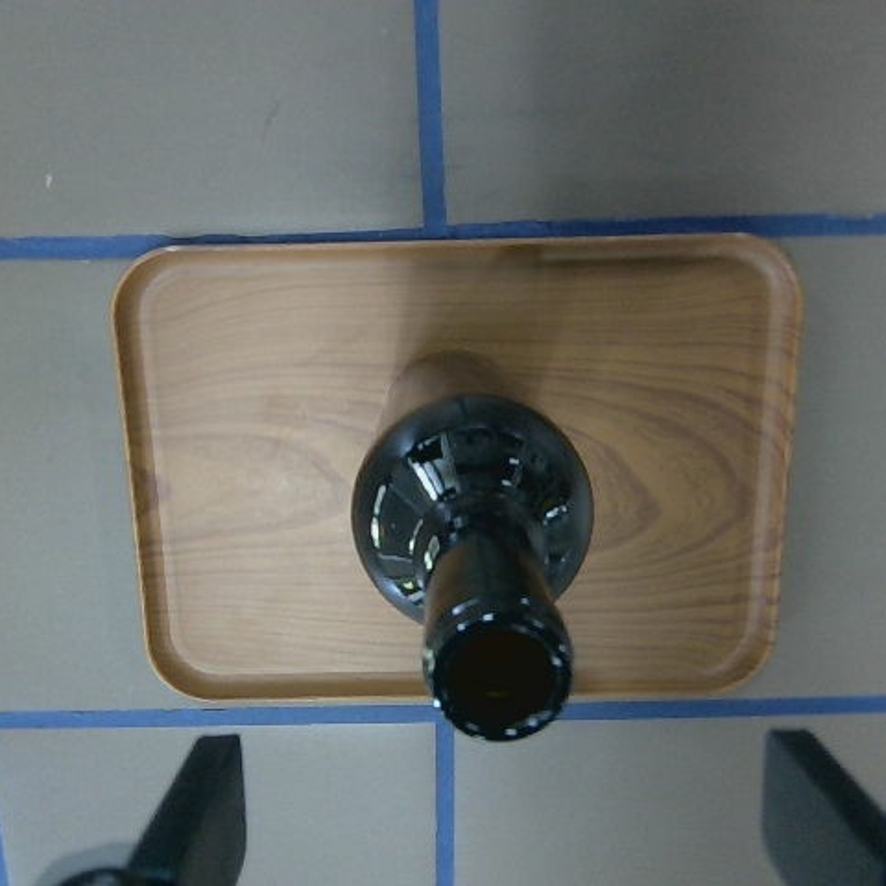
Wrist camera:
For pointing at the tray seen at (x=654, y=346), the required shift in the wrist image is up.
To bring the tool in line with the tray, nudge it right.
The camera is separated from the tray by 16.5 inches.
